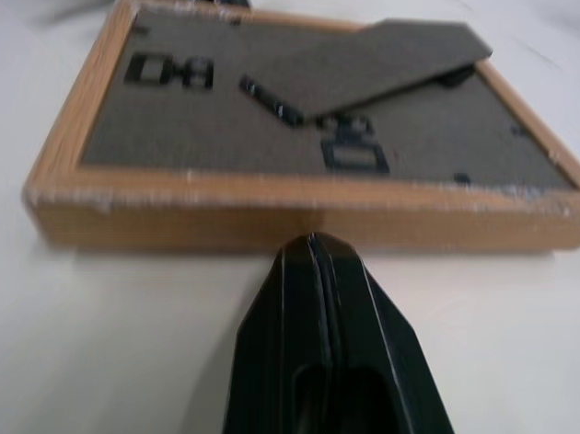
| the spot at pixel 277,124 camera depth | 117 mm |
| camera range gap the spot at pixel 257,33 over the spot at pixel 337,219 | 64 mm |
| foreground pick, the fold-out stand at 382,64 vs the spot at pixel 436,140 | the spot at pixel 436,140 |
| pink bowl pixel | can't see any pink bowl |
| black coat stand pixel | not in the image |
